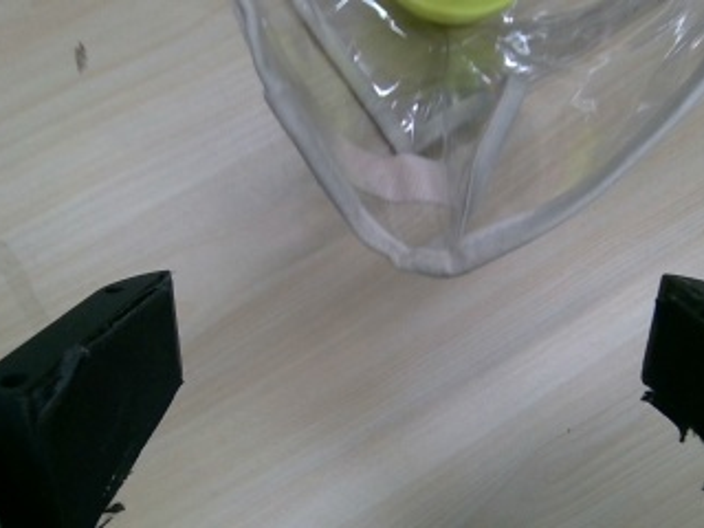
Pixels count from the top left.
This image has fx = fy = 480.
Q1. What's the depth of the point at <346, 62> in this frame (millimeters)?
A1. Estimated at 252 mm.

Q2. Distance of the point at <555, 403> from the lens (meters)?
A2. Around 0.240 m.

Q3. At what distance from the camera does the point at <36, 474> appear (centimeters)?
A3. 6.1 cm or so.

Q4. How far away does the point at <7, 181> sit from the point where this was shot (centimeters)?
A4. Looks like 24.9 cm.

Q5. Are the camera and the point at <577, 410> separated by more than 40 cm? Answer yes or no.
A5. no

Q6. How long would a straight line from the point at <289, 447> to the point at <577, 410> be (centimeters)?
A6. That's roughly 14.7 cm.

